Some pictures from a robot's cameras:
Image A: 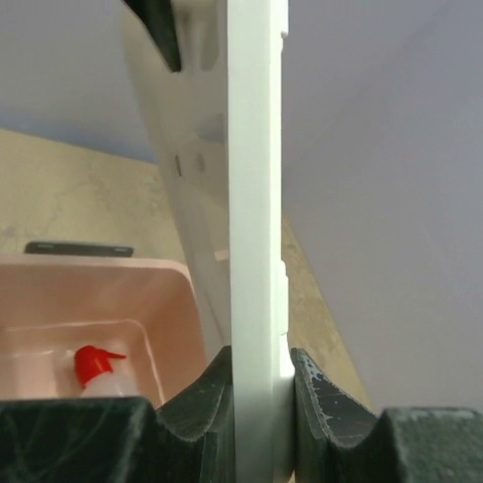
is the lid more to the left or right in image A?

left

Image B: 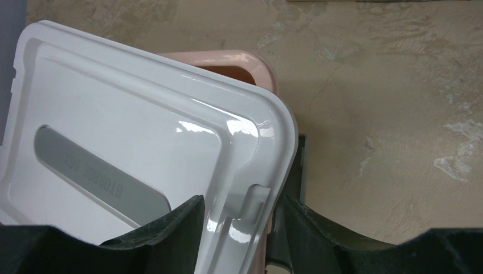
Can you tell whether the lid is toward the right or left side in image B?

left

